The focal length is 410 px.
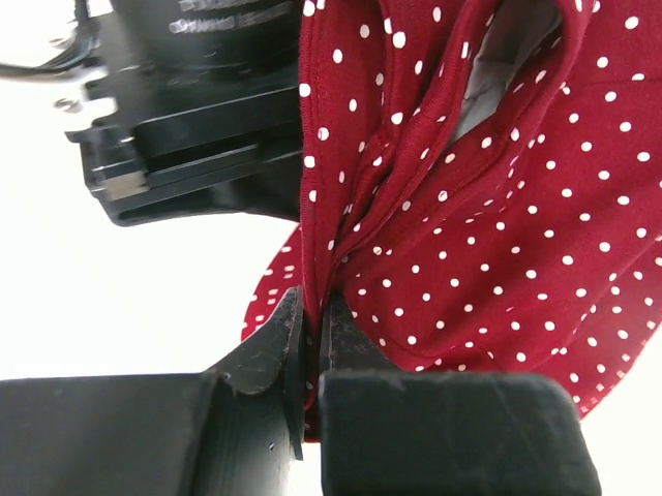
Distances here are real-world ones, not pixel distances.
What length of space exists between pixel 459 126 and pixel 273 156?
0.073 metres

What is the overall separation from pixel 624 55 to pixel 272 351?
153 millimetres

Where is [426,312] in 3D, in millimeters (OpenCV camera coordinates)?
(40, 26, 177)

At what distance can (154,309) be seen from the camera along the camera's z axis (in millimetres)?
272

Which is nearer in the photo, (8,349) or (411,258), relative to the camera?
(411,258)

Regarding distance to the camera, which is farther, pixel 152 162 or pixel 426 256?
pixel 426 256

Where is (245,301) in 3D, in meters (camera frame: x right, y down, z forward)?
(-0.055, 0.030, 0.253)

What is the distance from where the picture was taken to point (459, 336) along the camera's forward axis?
0.573ft

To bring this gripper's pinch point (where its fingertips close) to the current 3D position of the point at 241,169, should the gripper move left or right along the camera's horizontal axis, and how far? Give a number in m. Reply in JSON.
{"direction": "left", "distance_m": 0.023}

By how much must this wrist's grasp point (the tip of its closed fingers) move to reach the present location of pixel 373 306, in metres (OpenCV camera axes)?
(0.023, 0.006, 0.026)

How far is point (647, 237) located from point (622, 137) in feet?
0.127

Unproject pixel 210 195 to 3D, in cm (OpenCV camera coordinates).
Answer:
(-4.1, -1.9, 13.3)

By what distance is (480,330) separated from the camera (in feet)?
0.572

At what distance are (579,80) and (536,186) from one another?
0.131 feet

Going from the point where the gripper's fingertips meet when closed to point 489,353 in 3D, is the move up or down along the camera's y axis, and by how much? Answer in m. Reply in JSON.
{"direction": "down", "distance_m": 0.028}

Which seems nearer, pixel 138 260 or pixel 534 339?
pixel 534 339

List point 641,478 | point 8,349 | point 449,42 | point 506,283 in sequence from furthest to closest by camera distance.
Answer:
1. point 8,349
2. point 641,478
3. point 506,283
4. point 449,42

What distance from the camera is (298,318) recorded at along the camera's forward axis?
11.2cm

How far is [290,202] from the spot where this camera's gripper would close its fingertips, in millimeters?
40

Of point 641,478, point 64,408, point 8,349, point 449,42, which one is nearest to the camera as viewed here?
point 64,408

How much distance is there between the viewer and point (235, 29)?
0.345ft

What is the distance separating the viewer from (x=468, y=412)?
0.105 feet

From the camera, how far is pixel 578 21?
12.5 cm

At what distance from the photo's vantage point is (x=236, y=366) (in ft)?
0.260

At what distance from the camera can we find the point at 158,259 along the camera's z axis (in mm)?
259

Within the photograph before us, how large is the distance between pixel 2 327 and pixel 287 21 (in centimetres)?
34.3

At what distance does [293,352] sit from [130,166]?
6.7cm
